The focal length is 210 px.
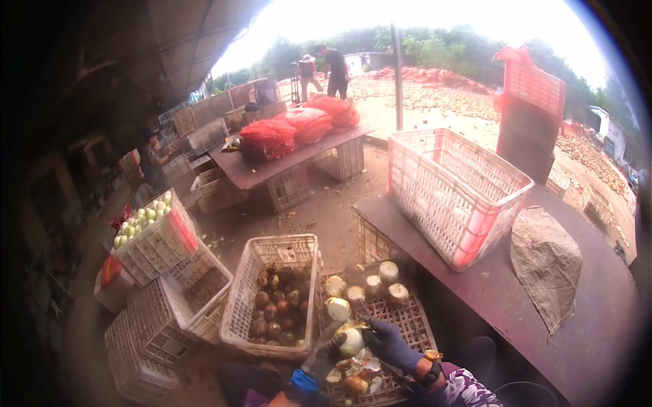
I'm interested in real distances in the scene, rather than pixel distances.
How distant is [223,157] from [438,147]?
1427 mm

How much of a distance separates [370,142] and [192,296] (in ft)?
5.47

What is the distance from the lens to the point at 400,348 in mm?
322

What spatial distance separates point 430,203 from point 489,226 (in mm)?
196

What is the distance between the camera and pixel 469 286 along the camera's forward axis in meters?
0.48

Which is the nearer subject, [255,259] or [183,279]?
[255,259]

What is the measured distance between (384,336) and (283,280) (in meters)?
0.61

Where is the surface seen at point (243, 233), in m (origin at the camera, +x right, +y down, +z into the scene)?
(-0.576, 0.059, 1.226)

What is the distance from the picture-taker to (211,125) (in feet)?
5.22

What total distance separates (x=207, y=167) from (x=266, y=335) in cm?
157.1

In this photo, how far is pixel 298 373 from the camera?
32.4cm

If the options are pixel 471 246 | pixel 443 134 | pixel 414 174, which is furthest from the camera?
pixel 443 134

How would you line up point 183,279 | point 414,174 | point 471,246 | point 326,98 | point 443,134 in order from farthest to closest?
1. point 326,98
2. point 183,279
3. point 443,134
4. point 414,174
5. point 471,246

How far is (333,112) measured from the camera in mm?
1211

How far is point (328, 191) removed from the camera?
50.70 inches

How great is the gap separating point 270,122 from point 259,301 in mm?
1082

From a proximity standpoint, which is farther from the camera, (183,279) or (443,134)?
(183,279)

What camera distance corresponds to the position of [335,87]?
200.2 centimetres

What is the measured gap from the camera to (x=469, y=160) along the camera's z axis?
0.59 meters

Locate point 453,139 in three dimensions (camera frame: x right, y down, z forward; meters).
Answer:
(0.434, -0.310, 0.628)

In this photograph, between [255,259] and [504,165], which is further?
[255,259]

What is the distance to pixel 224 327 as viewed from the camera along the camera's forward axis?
0.60m

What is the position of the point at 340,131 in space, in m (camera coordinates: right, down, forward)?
(0.032, -0.588, 1.235)
